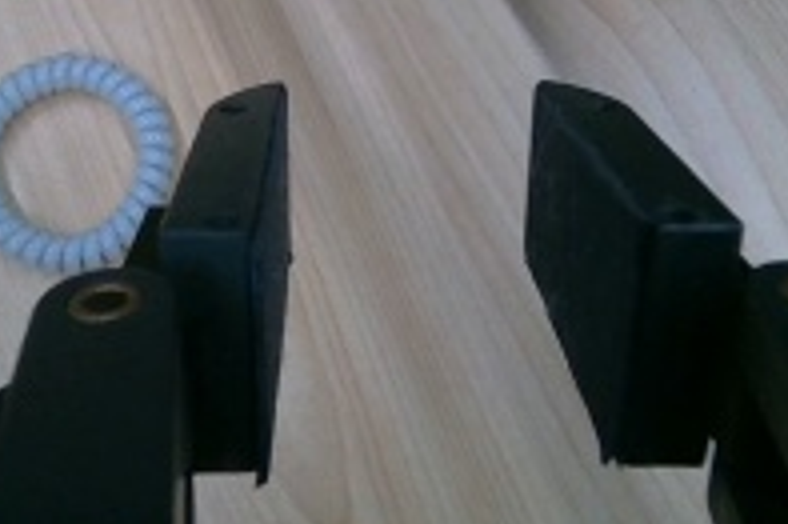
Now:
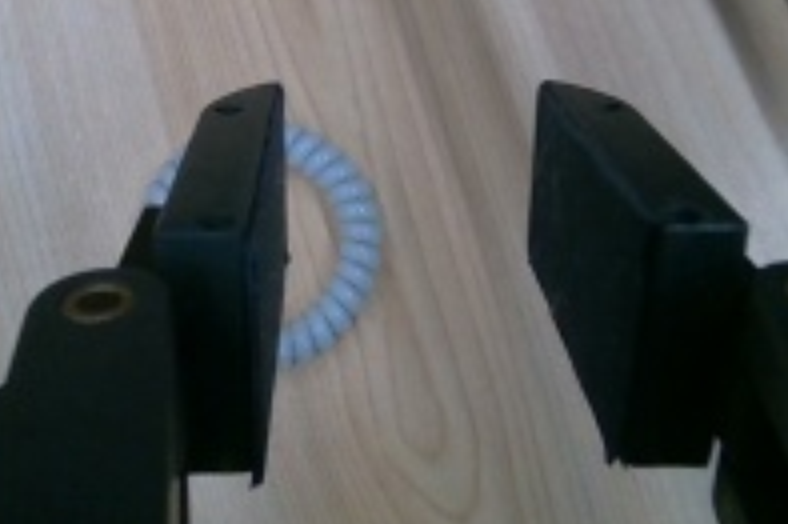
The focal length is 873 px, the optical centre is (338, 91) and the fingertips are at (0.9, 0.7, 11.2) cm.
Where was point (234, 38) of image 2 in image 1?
out of view
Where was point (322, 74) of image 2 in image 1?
[113, 11]
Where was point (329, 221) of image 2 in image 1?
[130, 138]
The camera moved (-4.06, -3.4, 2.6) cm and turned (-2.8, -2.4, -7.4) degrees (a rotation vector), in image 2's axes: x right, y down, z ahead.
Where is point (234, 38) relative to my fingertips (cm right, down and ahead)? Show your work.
In image 1: out of view, so can't triangulate
Depth ≈ 20.1 cm
Right of the camera = (x − centre x) × depth ÷ focal length = (234 − 338) × 20.1 ÷ 873 = -2.4 cm
Down from the camera = (y − centre y) × depth ÷ focal length = (38 − 91) × 20.1 ÷ 873 = -1.2 cm
From the fingertips = (right, down, depth) − fingertips = (-2.4, -1.2, 20.1) − (0.9, 0.7, 11.2) = (-3.3, -1.9, 8.9) cm
Between the fingers? no
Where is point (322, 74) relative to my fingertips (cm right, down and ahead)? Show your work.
In image 1: (113, 11)
Lens distortion: small
Without the rotation = (113, 11) rotated by (2.8, 2.4, 7.4) degrees = (165, -57)
Parallax in x = 165 − 322 = -157 px
Pixels from centre = 165 − 338 = -173 px
Depth = (focal length × move right − pixels from centre × move ahead) ÷ parallax = (873 × (-4.06) − (-173) × 2.6) ÷ (-157) = (-3544.38 − (-449.8)) ÷ (-157) = -3094.58 ÷ (-157) = 19.7 cm
Right of the camera = (x − centre x) × depth ÷ focal length = (322 − 338) × 19.7 ÷ 873 = -0.4 cm
Down from the camera = (y − centre y) × depth ÷ focal length = (74 − 91) × 19.7 ÷ 873 = -0.4 cm
From the fingertips = (right, down, depth) − fingertips = (-0.4, -0.4, 19.7) − (0.9, 0.7, 11.2) = (-1.3, -1.1, 8.5) cm
Between the fingers? no
